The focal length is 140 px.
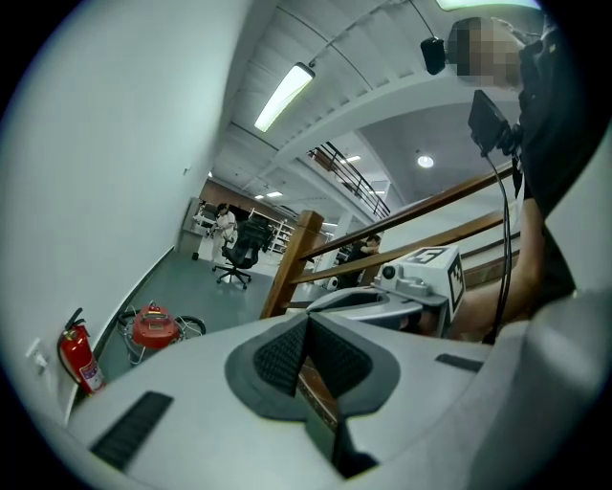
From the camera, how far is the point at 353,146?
149.47 inches

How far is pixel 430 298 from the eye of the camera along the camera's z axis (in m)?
0.109

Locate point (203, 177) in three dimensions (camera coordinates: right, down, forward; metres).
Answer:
(-2.076, -1.345, 2.416)

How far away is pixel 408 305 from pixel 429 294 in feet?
0.124

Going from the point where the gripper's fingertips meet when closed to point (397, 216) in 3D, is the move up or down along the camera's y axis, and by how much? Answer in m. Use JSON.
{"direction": "up", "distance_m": 0.191}

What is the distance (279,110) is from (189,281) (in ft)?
7.573

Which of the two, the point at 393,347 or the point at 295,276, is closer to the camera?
the point at 393,347

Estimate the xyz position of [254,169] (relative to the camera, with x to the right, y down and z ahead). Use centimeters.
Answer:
(-150.7, -218.5, 386.3)

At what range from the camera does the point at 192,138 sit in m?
1.035

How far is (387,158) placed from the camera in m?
3.923

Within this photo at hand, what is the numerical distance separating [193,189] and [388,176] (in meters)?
5.789

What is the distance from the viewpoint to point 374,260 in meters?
0.686

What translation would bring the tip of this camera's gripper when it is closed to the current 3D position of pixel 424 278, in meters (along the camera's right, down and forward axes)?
(0.118, -0.017, 0.018)

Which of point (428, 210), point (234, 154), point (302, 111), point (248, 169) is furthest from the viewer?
point (248, 169)

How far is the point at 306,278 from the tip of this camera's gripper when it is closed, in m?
0.949

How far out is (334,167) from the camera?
11.798 feet

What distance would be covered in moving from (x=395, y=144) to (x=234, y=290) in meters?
5.277

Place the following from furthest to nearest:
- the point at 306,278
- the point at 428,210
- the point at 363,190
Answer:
the point at 363,190, the point at 306,278, the point at 428,210

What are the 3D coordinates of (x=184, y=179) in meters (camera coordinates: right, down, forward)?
(-1.516, -0.805, 1.398)

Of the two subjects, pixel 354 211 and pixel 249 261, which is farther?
pixel 354 211

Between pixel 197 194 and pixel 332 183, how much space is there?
3.067 meters

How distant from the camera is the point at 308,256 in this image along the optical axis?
3.627 feet

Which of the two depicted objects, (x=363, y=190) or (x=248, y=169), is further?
(x=363, y=190)

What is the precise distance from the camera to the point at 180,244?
2.153 metres

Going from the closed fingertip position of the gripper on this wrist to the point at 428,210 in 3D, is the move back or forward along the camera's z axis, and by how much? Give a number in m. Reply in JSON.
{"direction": "forward", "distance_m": 0.453}

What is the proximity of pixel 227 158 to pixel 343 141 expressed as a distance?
341.4cm

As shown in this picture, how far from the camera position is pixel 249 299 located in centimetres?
188.3
